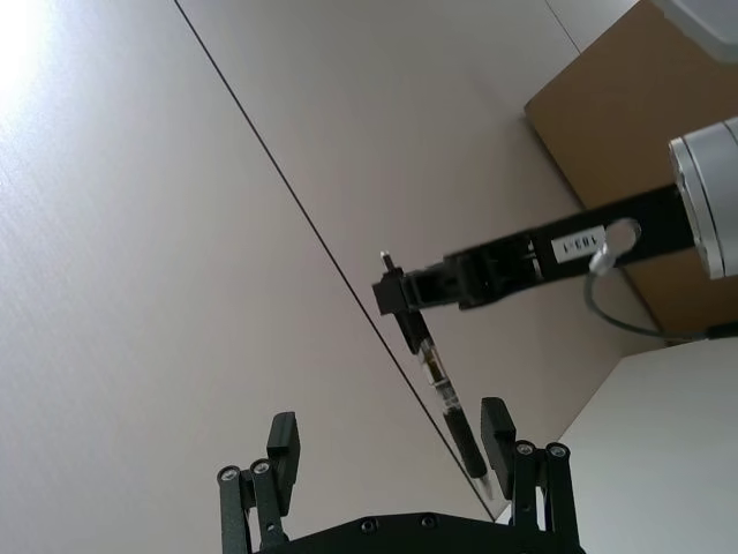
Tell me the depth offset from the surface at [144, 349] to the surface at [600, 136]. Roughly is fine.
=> Around 361 mm deeper.
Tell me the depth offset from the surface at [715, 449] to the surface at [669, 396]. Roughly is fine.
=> Around 142 mm deeper.
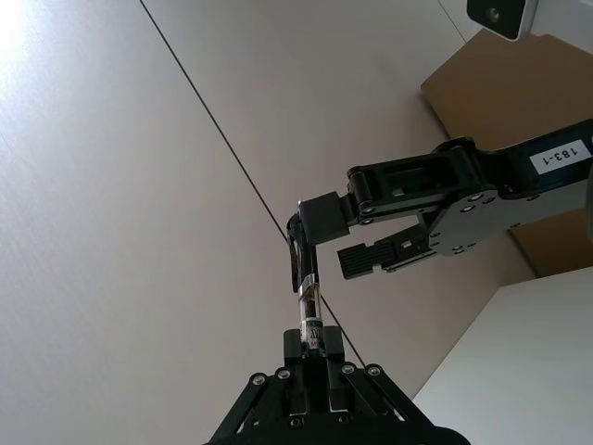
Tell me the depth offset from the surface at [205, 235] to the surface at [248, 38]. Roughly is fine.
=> Around 175 mm deeper.
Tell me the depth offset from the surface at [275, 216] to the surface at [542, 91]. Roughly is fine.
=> Around 110 mm deeper.
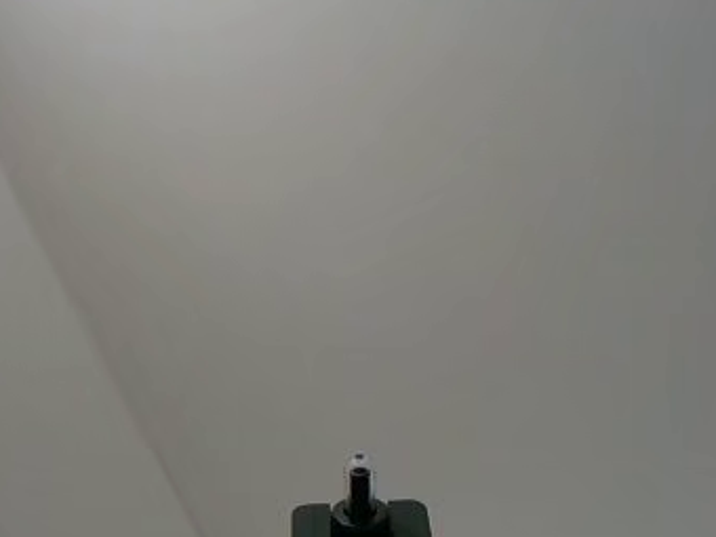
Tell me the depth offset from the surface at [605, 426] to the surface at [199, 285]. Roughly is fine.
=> Around 243 mm deeper.
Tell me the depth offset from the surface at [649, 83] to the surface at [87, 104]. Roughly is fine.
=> Around 350 mm deeper.
